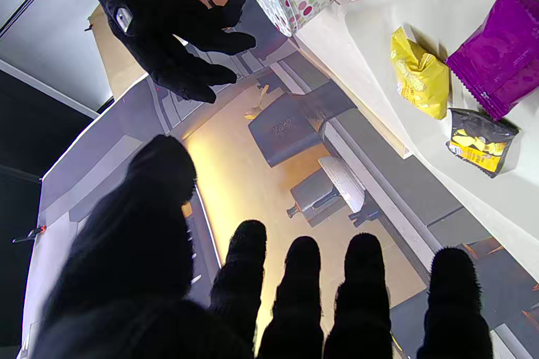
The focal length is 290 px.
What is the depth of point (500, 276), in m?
0.434
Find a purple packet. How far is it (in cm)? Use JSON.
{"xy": [522, 46], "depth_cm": 15.5}
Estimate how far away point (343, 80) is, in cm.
68.0
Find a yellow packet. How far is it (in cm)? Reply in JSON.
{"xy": [421, 77], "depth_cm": 25.0}
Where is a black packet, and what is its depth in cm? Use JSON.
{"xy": [480, 142], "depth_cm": 25.1}
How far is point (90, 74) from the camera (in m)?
2.462
